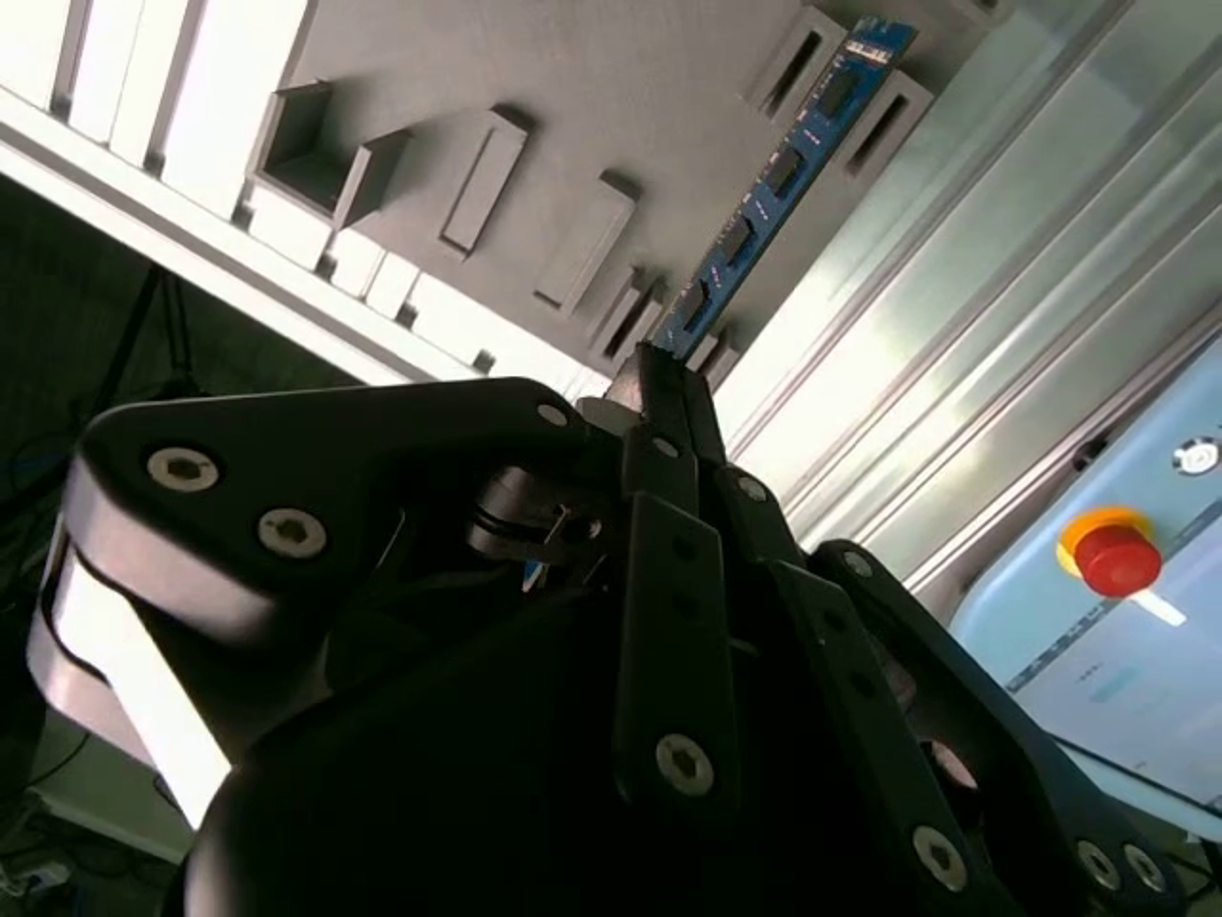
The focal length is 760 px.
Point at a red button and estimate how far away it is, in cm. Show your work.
Pixel: (1117, 562)
Endpoints: (1104, 526), (1132, 593)
Apparent size = sqrt((1132 - 1104)^2 + (593 - 526)^2) = 73 px
True size ≈ 2.9 cm
Distance = focal length * true size / apparent size = 760 * 2.9 / 73 = 30.2 cm
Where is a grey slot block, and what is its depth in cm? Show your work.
Pixel: (592, 237)
Endpoints: (549, 304), (624, 184)
Apparent size = sqrt((624 - 549)^2 + (304 - 184)^2) = 142 px
True size ≈ 5.6 cm
Distance = focal length * true size / apparent size = 760 * 5.6 / 142 = 30.0 cm
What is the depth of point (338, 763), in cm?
5.8
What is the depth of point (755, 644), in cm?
9.7
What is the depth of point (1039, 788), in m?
0.09
